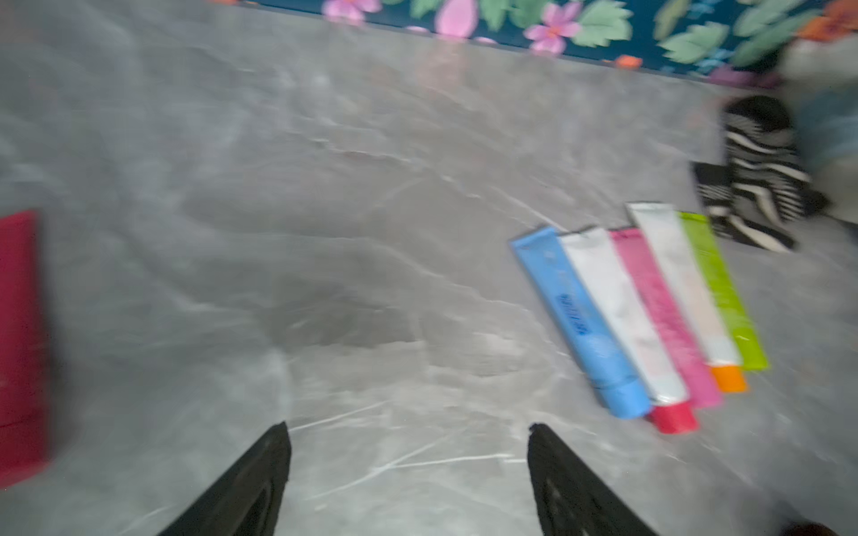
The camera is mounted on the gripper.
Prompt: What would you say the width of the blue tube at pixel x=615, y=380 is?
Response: ~0.035 metres.

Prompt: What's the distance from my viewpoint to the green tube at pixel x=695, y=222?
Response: ~0.311 metres.

